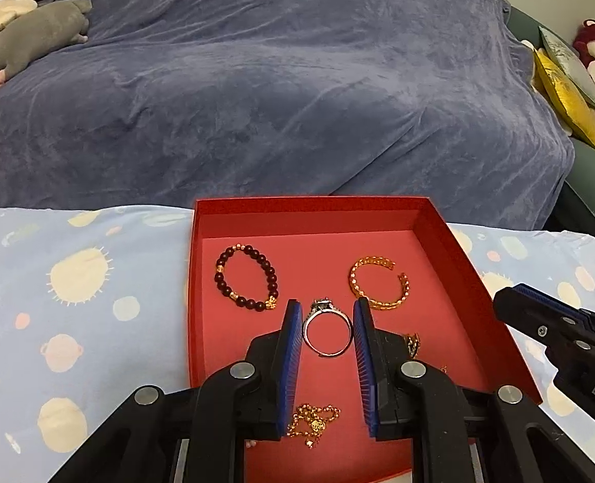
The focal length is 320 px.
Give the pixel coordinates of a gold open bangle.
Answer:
(380, 285)

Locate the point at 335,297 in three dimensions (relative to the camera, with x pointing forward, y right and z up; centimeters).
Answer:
(28.1, 3.4, -5.1)

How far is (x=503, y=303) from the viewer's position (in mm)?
138

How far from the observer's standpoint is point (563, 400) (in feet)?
0.69

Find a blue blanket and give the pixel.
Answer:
(252,82)

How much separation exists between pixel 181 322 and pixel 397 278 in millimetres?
206

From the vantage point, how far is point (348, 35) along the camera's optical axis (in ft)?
2.89

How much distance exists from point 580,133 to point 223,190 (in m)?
1.44

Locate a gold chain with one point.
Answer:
(313, 423)

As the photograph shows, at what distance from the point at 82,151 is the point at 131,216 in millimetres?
533

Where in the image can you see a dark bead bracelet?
[247, 277]

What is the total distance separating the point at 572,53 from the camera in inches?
37.32

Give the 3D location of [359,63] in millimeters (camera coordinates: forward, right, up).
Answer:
(805, 169, 514)

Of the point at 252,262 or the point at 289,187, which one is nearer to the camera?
the point at 252,262

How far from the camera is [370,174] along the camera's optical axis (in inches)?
30.29

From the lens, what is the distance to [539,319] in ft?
0.36

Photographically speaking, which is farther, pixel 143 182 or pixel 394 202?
pixel 143 182

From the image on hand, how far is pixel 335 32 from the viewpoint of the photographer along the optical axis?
2.854 ft

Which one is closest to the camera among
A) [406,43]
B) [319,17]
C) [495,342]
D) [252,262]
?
[495,342]

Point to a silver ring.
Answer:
(327, 333)

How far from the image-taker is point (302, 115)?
67.7 centimetres

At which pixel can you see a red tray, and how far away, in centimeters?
(477,297), 25.0 centimeters

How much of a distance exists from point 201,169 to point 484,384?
2.269 feet
